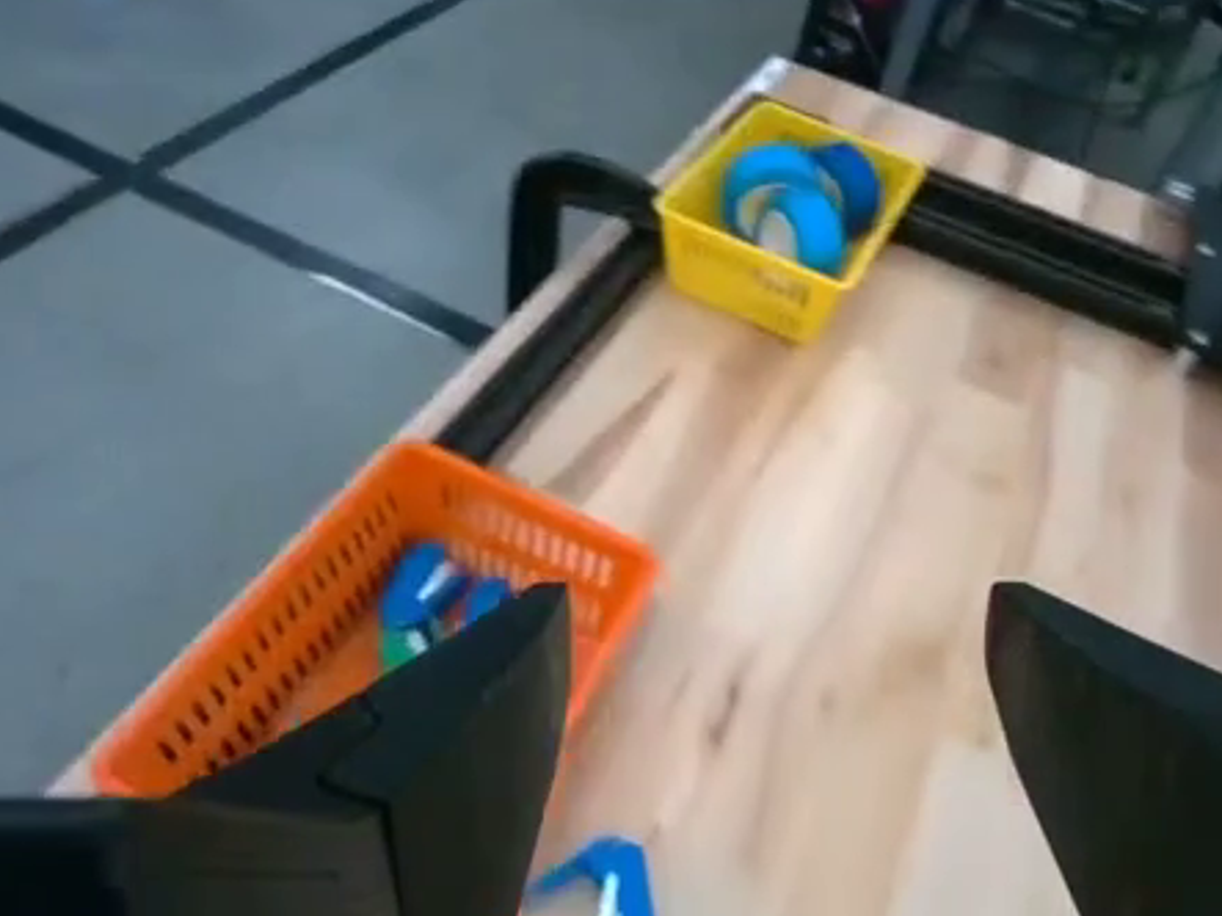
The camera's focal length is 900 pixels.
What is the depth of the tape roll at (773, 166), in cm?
51.4
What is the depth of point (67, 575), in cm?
124.2
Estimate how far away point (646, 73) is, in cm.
244.1
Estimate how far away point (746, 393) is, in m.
0.471
